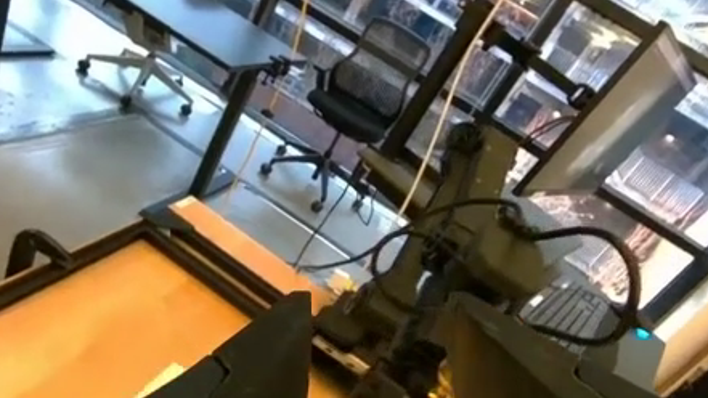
Euclidean pixel <575, 156>–pixel <156, 2> (centimetres): 182
pixel <320, 211> to pixel <590, 129> straight line (centimetres): 216
viewer distance to pixel <320, 211> (centimetres): 304
pixel <652, 263> depth from viewpoint (centimetres): 333
pixel <575, 156> vs pixel <307, 142> nearer camera: pixel <575, 156>
